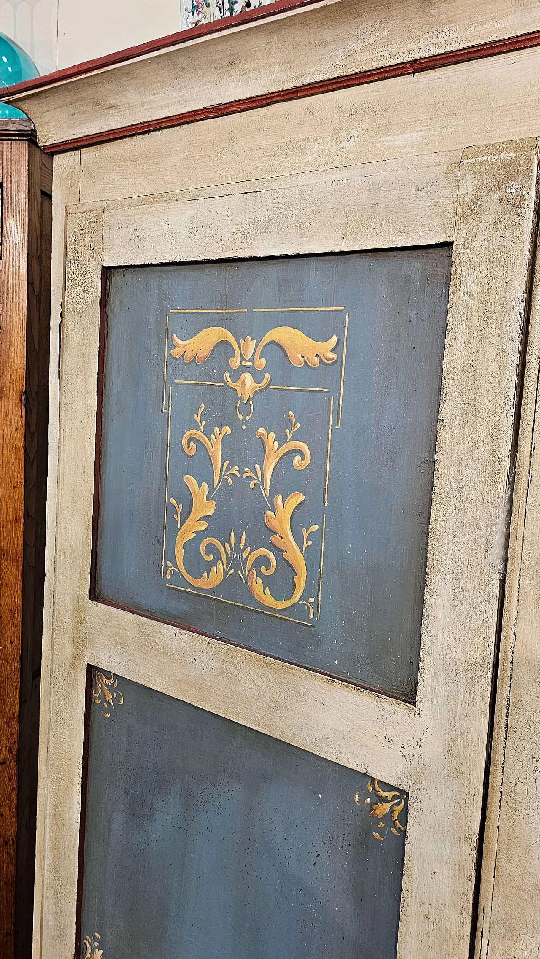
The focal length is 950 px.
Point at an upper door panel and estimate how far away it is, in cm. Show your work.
Location: (274, 453)
Opposite edges: (263, 262), (290, 661)
Apparent span = sqrt((290 - 263)^2 + (661 - 262)^2) = 400 px
Real span: about 53.0 cm
Depth = focal length * real span / apparent span = 950 * 53.0 / 400 = 125.9 cm
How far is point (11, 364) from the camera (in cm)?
172.0
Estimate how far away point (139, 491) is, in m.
1.417
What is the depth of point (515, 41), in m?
1.023
